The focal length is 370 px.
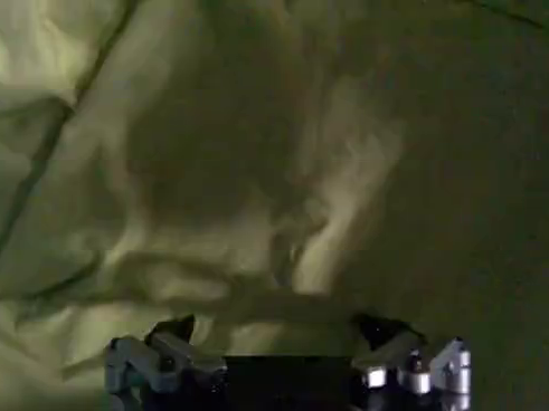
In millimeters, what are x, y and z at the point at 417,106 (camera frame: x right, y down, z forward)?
(69, -48, 183)

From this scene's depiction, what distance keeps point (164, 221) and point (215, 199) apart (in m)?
0.028

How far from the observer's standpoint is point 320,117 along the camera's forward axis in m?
0.185

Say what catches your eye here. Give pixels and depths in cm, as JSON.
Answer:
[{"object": "crumpled clothes", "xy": [122, 190], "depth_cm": 18.2}]

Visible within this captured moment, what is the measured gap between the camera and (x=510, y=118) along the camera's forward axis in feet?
0.593

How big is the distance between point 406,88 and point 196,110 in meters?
0.104

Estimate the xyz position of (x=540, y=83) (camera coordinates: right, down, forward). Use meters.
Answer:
(0.126, -0.058, 0.181)

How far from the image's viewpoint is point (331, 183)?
7.25 inches

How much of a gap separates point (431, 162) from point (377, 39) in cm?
6.6

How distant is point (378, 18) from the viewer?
183 millimetres

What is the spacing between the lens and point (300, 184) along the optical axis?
185mm

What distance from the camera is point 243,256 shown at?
0.182 metres

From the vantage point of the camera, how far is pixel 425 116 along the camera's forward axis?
18.3 cm

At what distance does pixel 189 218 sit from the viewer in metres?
0.183

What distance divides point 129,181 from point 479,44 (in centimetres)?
18.3
